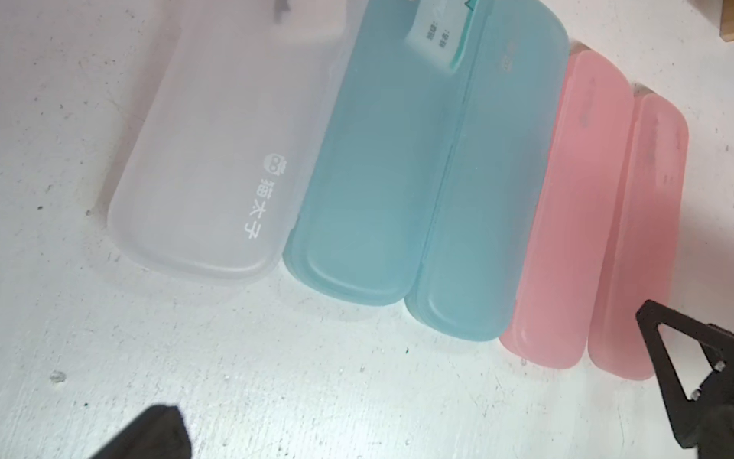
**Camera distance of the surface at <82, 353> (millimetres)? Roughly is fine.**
245

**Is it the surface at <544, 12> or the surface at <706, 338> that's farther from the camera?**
surface at <544, 12>

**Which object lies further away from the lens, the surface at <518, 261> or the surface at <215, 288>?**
surface at <518, 261>

